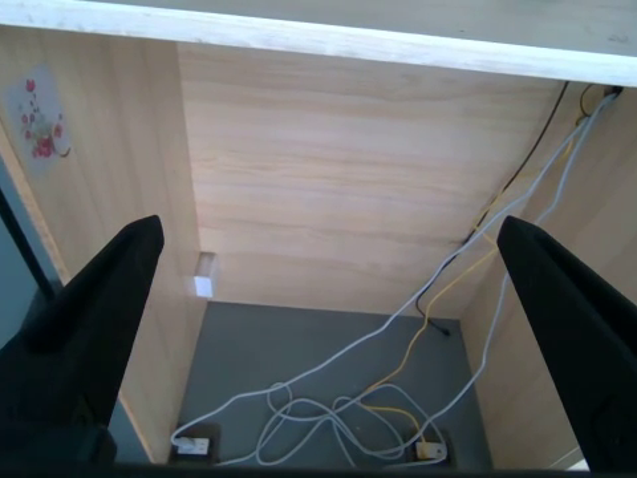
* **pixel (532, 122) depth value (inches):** 33.4
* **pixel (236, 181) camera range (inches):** 36.8
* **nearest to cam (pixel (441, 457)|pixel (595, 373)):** pixel (595, 373)
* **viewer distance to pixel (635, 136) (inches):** 28.3
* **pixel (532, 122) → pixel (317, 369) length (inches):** 29.0
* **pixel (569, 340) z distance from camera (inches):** 3.9
